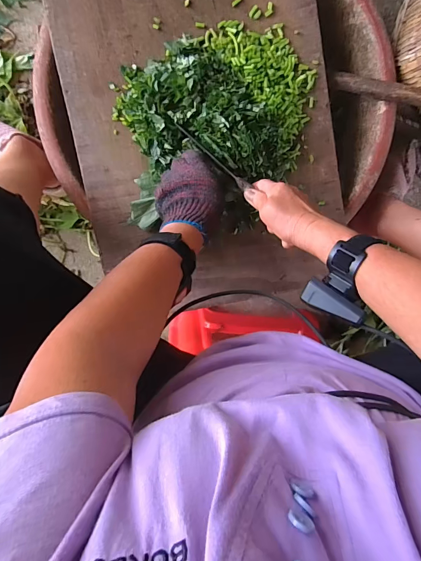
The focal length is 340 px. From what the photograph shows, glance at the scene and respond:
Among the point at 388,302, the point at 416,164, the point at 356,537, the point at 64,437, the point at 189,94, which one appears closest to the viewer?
the point at 356,537

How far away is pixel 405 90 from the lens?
1.749 ft

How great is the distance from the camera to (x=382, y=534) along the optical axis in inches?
6.39

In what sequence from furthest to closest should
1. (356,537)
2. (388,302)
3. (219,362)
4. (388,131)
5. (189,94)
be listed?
(388,131) → (189,94) → (219,362) → (388,302) → (356,537)

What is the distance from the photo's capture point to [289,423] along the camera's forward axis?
230mm

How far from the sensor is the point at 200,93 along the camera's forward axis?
0.50 m

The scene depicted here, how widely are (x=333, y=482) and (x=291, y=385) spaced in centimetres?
11.5

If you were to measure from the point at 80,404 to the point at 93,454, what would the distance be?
35 millimetres

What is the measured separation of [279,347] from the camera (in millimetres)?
389

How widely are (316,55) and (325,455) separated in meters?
0.59

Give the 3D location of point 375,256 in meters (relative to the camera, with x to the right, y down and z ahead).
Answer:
(0.169, -0.026, 0.342)

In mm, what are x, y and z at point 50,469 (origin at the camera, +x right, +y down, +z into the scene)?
(-82, 96, 195)

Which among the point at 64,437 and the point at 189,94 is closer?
the point at 64,437

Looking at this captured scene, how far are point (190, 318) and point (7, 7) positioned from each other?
748mm

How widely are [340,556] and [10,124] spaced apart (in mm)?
830

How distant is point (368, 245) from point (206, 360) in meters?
0.21

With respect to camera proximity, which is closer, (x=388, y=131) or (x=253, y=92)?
(x=253, y=92)

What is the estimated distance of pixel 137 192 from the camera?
1.901ft

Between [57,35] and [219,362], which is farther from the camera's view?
[57,35]

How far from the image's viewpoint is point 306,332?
2.330 feet

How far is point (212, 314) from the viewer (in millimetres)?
741

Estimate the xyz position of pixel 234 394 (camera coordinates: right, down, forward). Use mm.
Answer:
(22, 96, 309)

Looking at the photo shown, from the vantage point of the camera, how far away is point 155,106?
0.52m
